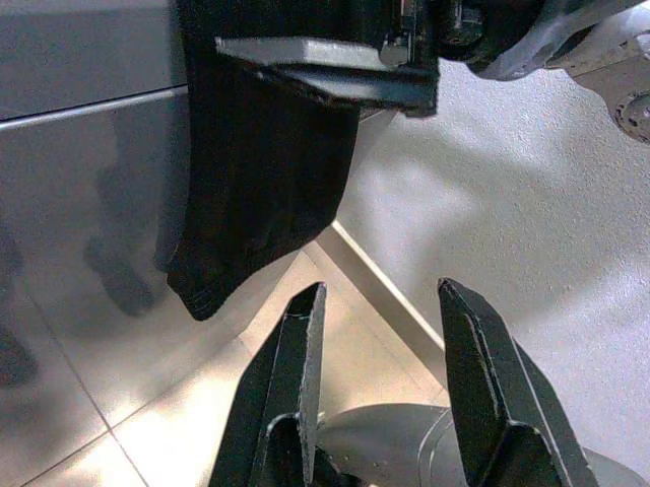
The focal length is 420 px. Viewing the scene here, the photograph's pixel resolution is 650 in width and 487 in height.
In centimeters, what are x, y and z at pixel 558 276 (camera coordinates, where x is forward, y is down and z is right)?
(61.7, 5.3, 35.6)

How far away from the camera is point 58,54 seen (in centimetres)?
11.6

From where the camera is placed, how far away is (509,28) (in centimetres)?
14.3

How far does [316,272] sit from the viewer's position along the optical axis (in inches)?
33.93

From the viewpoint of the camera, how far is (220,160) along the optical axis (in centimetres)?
19.7

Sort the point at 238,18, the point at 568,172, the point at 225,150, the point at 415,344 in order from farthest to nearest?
1. the point at 415,344
2. the point at 568,172
3. the point at 225,150
4. the point at 238,18

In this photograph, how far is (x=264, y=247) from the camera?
1.011 ft

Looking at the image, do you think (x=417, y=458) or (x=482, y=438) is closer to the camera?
(x=482, y=438)

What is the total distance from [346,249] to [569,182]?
438 mm

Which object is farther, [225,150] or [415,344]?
[415,344]

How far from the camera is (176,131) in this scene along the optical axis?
17.6 centimetres

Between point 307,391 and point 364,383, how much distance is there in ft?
2.474

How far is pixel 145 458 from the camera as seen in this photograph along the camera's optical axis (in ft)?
2.004

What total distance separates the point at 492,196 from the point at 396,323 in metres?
0.356

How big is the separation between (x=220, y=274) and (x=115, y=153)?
0.468 feet

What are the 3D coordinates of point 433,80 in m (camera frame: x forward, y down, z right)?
(0.139, -0.056, 0.037)

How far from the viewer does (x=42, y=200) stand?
15.8 cm

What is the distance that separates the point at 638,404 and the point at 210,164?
0.757 m

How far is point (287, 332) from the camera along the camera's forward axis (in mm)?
86

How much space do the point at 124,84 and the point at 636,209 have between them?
607mm

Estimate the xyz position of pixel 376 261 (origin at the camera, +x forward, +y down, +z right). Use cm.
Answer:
(85.1, 4.0, 10.6)

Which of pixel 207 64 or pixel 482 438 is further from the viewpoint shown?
pixel 207 64

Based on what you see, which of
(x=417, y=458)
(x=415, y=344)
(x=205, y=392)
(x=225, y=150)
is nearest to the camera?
(x=225, y=150)
